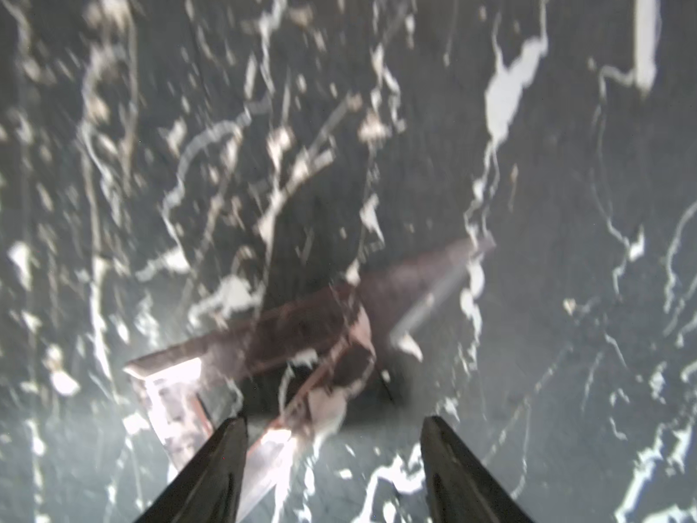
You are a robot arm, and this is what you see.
Q1. Along the viewing direction, how far away is pixel x=102, y=129, in mm? Reply in plain English.
A1. Roughly 73mm from the viewpoint.

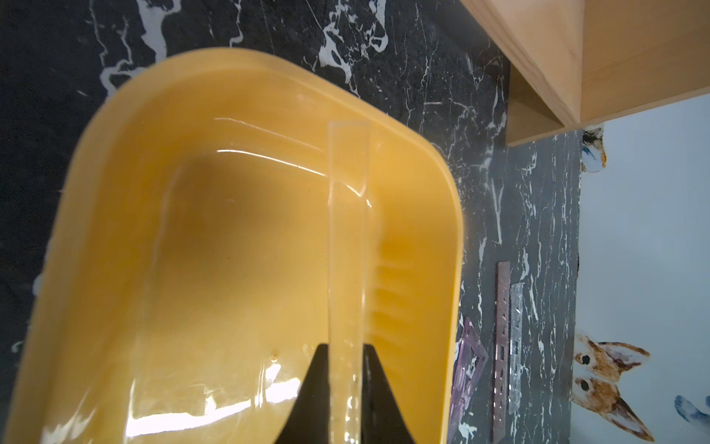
Q2. Along the viewing direction, how far away is pixel x=557, y=47, in mm? Reply in plain English.
A2. Roughly 215mm from the viewpoint.

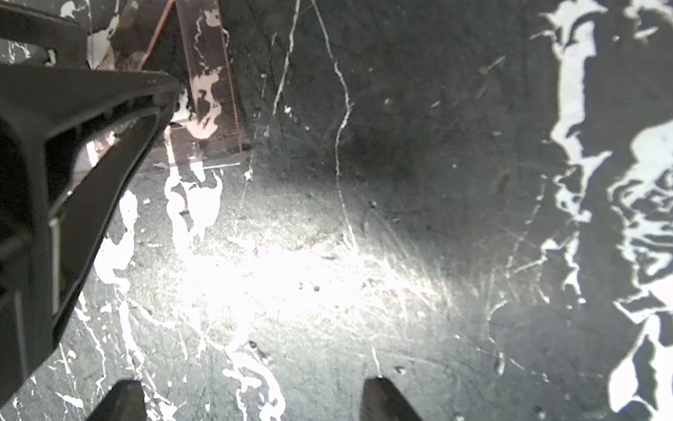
Q3. Along the viewing direction, how far away is pixel x=190, y=33, in mm? Reply in plain English.
A3. Roughly 127mm from the viewpoint.

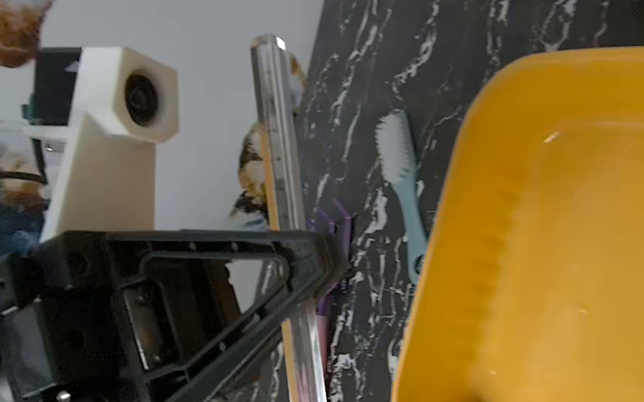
Q4. Along the viewing direction, how far away is pixel x=358, y=220, in mm? Reply in plain English.
A4. Roughly 533mm from the viewpoint.

